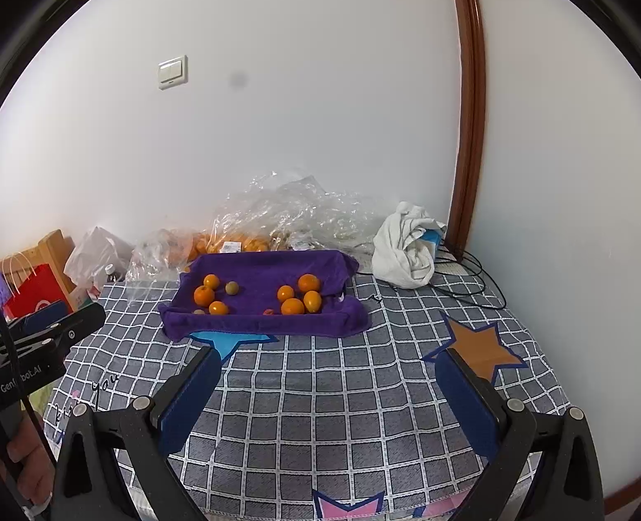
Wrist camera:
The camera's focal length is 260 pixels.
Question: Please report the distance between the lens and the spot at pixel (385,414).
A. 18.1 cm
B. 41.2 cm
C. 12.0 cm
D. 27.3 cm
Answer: D

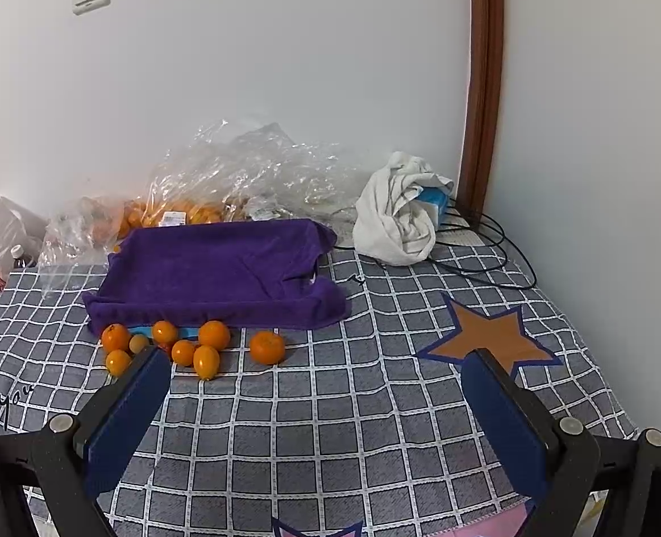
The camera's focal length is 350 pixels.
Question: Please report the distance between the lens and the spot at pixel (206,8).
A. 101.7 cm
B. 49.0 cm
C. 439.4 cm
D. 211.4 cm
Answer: B

